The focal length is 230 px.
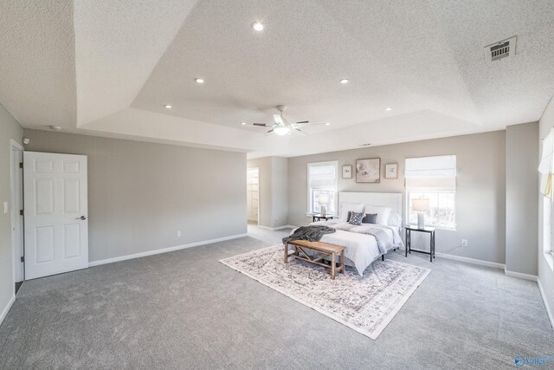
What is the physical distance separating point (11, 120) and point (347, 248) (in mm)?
4998

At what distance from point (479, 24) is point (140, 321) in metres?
3.78

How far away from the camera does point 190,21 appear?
182 centimetres

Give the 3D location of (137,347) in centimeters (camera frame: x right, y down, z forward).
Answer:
(-127, 148, 212)

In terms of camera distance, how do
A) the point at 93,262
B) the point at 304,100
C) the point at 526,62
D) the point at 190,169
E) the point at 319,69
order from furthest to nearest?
the point at 190,169
the point at 93,262
the point at 304,100
the point at 319,69
the point at 526,62

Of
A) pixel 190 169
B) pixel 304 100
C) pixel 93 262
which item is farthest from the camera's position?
pixel 190 169

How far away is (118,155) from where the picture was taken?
4523mm

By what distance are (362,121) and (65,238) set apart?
5908 mm

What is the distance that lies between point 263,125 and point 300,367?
3097 mm

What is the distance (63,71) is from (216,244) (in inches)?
176

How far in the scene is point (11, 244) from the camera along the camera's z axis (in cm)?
295

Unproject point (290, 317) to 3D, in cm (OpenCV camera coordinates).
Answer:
(15, 147, 260)

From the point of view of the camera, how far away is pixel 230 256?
187 inches

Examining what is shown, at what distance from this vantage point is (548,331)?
91.7 inches

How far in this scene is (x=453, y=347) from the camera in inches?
83.6

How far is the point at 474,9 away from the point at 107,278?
16.6 ft

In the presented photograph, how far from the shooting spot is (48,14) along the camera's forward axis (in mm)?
1220

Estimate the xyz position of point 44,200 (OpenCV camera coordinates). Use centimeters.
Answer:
(-372, 25, 374)

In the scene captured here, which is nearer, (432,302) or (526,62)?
(526,62)

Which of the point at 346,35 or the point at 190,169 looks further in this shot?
the point at 190,169

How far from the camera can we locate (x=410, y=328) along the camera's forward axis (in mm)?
2385

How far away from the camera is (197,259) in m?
4.57

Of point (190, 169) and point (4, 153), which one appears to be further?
point (190, 169)
